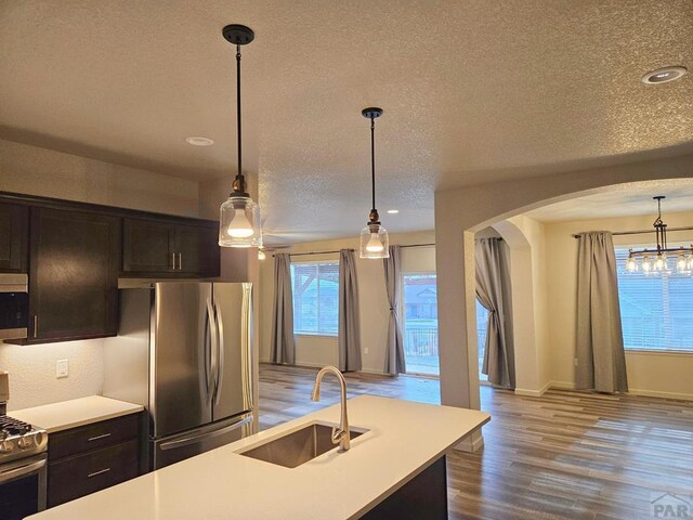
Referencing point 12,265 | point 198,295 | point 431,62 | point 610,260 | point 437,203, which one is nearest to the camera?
point 431,62

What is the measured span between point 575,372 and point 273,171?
570 centimetres

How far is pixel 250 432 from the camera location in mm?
3439

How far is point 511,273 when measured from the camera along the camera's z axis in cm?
673

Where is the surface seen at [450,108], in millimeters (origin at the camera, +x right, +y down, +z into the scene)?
(570, -824, 2408)

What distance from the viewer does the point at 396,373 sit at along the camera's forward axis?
7965mm

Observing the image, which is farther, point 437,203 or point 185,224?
point 437,203

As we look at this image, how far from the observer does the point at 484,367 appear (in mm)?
7090

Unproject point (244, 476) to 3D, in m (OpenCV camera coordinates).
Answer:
(-0.40, 0.85, 1.73)

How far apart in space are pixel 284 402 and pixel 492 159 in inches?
179

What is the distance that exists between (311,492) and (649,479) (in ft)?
11.5

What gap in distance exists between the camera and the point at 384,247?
2.49 metres

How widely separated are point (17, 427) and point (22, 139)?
5.70 ft

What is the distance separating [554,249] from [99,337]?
21.3ft

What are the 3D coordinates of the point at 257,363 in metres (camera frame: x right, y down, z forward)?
(-0.72, 0.84, 3.58)

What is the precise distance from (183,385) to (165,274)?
2.98 ft

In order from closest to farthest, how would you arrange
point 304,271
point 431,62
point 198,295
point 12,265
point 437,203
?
1. point 431,62
2. point 12,265
3. point 198,295
4. point 437,203
5. point 304,271

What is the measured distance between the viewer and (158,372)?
2.85 m

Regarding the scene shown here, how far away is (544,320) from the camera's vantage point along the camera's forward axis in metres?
6.91

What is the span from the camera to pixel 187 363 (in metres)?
2.99

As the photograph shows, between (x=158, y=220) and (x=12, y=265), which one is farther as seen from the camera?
(x=158, y=220)

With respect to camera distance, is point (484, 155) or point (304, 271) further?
point (304, 271)

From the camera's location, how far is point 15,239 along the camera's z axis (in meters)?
2.60
